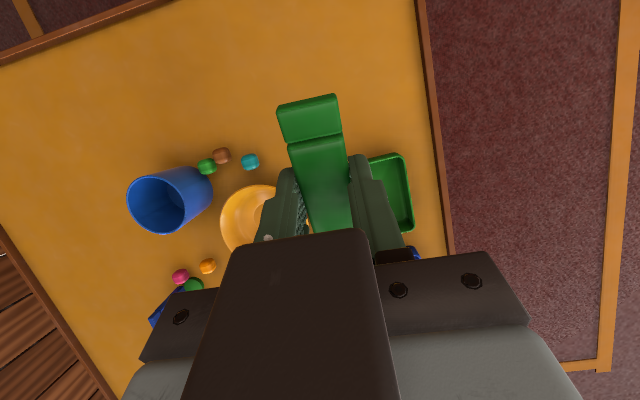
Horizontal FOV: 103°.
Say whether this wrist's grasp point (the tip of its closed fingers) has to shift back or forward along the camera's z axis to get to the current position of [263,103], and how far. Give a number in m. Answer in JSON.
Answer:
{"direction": "forward", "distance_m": 0.226}

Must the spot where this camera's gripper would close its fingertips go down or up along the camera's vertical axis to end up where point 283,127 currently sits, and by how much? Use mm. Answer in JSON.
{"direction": "up", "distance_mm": 23}

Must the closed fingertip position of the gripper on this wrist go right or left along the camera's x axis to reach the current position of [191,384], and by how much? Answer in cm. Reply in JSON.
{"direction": "left", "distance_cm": 2.3}

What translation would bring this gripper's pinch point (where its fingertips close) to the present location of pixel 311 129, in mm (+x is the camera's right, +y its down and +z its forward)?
(-8, -22, -32)

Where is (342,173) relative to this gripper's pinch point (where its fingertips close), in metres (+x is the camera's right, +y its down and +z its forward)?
(0.008, -0.002, -0.019)

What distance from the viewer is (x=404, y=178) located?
378 millimetres

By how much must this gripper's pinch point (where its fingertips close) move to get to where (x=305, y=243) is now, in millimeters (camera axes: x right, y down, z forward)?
(-7, 21, -103)

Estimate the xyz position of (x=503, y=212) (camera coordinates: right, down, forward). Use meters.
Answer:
(0.816, 0.056, 1.143)

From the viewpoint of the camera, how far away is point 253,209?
1.406 feet

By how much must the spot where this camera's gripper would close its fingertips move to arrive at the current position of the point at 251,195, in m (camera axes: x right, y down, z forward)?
(-0.114, 0.005, 0.255)

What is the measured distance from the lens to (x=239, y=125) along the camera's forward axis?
396mm

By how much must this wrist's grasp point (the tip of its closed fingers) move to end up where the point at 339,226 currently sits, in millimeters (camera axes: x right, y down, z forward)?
(9, 29, 5)

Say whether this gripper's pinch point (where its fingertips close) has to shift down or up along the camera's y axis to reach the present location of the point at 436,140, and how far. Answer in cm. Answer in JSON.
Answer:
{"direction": "up", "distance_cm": 7.4}

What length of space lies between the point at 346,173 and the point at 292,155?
3.1 cm

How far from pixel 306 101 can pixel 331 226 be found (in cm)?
7.7

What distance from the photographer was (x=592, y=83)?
96.6 centimetres

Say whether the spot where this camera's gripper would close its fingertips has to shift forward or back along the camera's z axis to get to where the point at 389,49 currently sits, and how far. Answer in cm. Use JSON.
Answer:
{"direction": "forward", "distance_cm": 19.2}

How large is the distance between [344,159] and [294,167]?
2.7 centimetres

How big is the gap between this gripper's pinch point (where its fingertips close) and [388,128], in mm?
261

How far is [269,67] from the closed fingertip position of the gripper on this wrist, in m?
0.285
